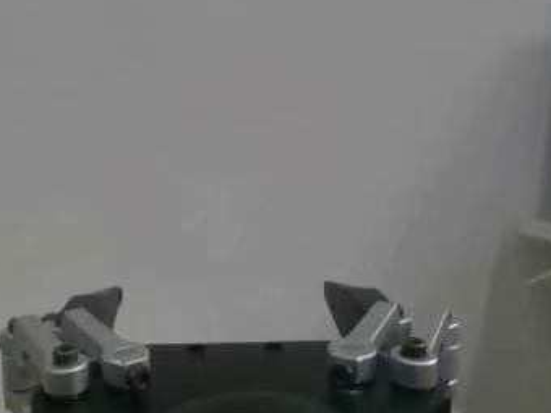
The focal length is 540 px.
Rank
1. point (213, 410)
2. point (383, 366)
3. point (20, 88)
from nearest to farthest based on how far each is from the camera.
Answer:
point (213, 410) → point (383, 366) → point (20, 88)

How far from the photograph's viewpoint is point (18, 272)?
63.9 cm

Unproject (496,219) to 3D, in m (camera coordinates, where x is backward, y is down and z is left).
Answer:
(-0.673, 0.014, -0.261)

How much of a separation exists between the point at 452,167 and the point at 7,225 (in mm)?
548

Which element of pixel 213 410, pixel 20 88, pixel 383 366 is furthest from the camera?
pixel 20 88

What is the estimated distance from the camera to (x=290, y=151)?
25.49 inches

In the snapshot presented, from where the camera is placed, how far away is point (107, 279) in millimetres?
646

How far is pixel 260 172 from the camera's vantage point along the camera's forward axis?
25.49 inches

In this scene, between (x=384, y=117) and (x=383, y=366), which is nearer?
(x=383, y=366)

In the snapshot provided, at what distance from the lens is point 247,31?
2.063 feet

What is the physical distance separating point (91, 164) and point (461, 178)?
446 millimetres

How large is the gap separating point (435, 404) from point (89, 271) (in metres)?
0.565

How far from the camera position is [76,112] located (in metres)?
0.627

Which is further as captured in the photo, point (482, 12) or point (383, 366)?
point (482, 12)

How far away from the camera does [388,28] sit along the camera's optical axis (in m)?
0.639

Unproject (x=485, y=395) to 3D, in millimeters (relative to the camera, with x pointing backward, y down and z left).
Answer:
(-694, 230, -252)

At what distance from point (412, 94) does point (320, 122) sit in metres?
0.113

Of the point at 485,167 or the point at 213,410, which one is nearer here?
the point at 213,410

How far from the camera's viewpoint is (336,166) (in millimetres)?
652

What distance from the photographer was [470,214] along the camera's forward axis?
2.198ft

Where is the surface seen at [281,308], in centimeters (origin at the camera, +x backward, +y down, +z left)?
(-66.5, 12.4, -0.5)

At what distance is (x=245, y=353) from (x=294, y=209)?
48.9 centimetres

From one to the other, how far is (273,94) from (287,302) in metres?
0.252
